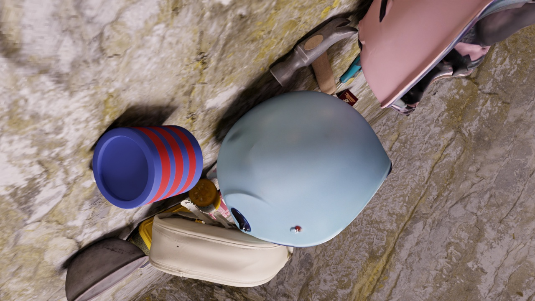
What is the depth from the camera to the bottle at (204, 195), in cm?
80.0
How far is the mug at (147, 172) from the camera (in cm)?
38.7
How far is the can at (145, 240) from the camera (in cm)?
79.5
